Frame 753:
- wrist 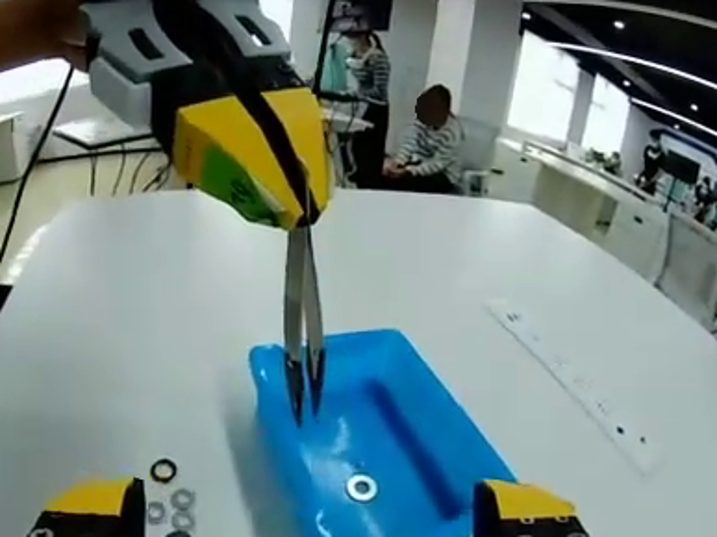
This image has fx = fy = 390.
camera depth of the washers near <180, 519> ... 179 mm
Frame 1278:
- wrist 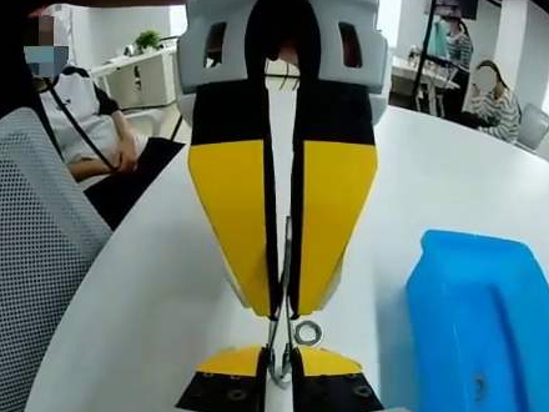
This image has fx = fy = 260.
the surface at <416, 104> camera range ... 1869 mm
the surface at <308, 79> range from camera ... 76 mm
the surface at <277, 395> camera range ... 122 mm
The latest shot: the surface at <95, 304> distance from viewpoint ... 160 mm
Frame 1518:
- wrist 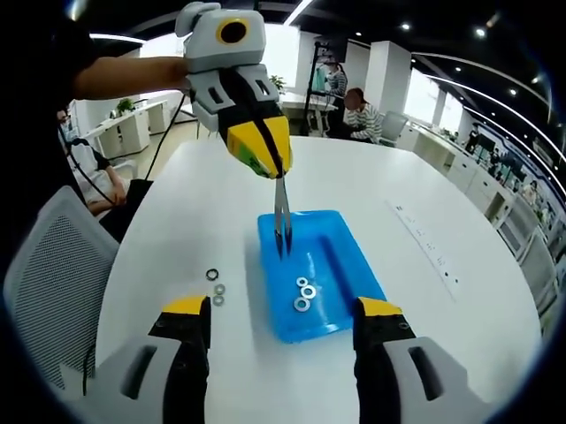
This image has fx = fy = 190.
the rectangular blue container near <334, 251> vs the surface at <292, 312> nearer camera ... The surface at <292, 312>
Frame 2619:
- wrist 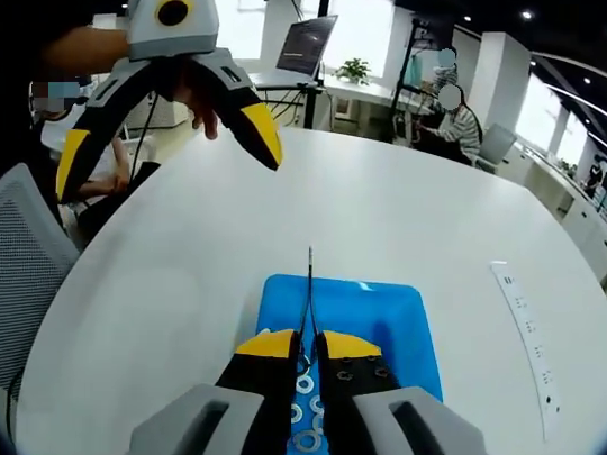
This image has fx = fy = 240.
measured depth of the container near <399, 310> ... 180 mm
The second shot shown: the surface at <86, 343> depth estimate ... 132 mm
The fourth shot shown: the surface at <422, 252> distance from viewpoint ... 288 mm
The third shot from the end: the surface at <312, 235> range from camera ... 65 mm
